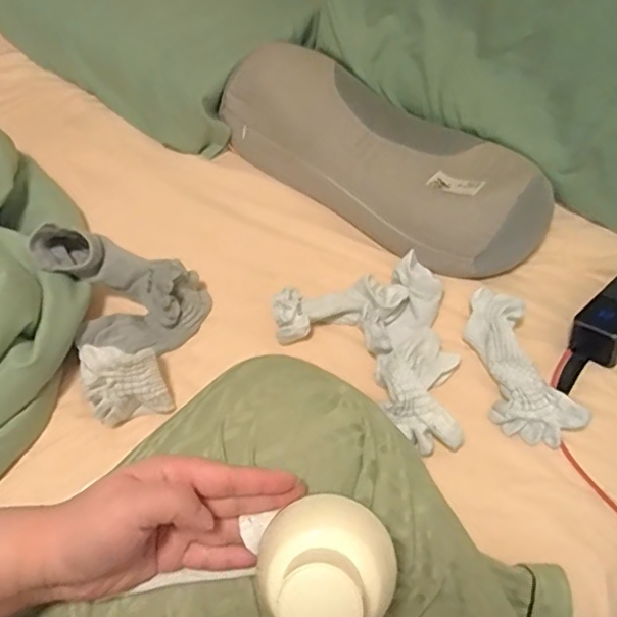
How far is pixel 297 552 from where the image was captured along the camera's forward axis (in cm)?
30.6

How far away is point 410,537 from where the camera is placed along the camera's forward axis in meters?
0.402

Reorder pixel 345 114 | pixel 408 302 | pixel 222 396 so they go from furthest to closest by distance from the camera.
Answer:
1. pixel 345 114
2. pixel 408 302
3. pixel 222 396

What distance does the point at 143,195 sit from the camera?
831 mm

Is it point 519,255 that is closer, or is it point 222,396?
point 222,396

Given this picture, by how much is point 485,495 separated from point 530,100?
0.486 m

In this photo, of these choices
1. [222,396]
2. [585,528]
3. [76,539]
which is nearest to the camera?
[76,539]

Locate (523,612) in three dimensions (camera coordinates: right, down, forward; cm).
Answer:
(18.6, 26.3, 49.4)

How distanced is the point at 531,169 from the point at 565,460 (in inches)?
13.22

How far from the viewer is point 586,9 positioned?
64.0 cm

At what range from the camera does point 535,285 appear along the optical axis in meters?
0.718

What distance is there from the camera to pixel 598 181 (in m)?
0.709

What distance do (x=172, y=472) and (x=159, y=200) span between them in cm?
56.4

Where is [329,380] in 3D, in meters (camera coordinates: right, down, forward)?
(0.016, 0.057, 0.449)

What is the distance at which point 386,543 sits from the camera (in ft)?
1.084

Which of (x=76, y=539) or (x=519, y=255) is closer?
(x=76, y=539)

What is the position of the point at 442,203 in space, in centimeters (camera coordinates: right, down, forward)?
(16.4, -12.8, 69.8)

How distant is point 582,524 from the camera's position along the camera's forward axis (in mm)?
541

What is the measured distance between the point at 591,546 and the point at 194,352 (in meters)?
0.451

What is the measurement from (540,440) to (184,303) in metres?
0.420

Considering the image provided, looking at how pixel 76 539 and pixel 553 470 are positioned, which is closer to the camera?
pixel 76 539

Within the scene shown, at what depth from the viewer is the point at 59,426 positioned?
60.2 cm

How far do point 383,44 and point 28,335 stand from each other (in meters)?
0.599
